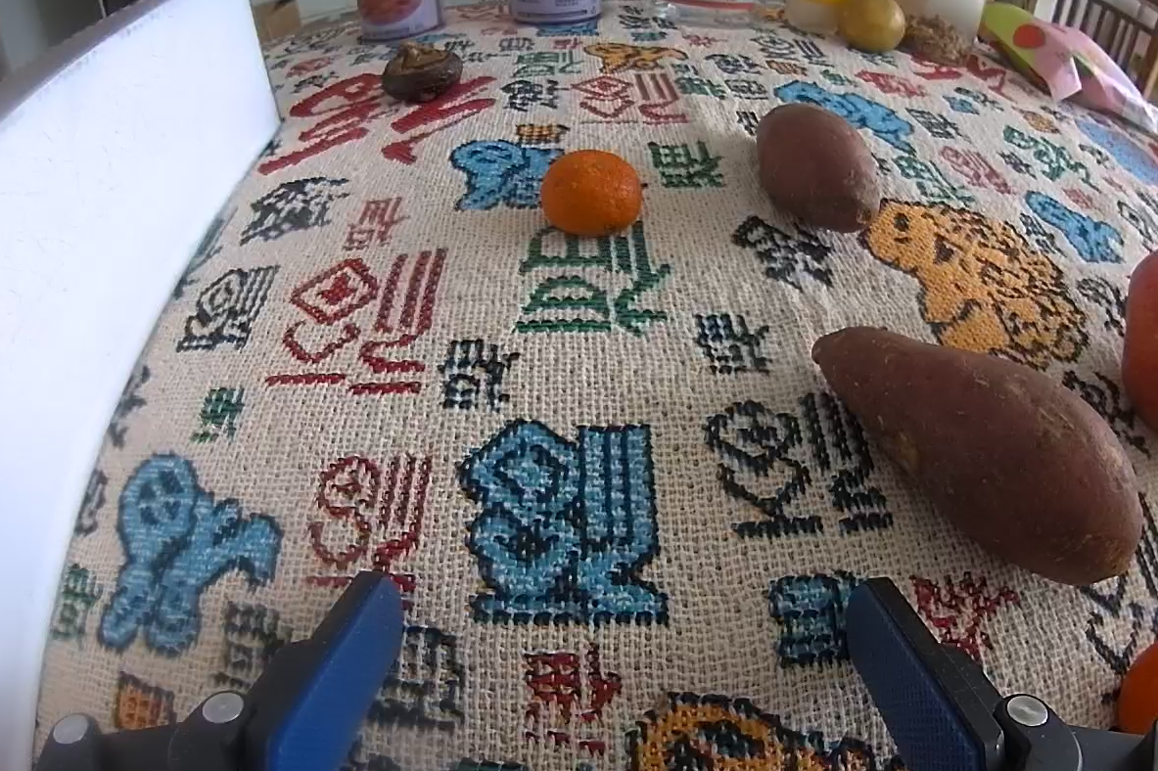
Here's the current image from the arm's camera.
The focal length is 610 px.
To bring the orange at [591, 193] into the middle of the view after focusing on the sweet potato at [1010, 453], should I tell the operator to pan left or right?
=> Left.
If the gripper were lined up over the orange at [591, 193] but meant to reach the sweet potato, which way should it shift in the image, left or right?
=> Right.
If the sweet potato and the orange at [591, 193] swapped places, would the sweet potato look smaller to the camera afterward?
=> Yes.
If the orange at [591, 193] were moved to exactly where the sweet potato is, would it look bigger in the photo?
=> Yes.
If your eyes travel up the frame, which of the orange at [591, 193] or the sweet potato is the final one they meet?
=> The orange.
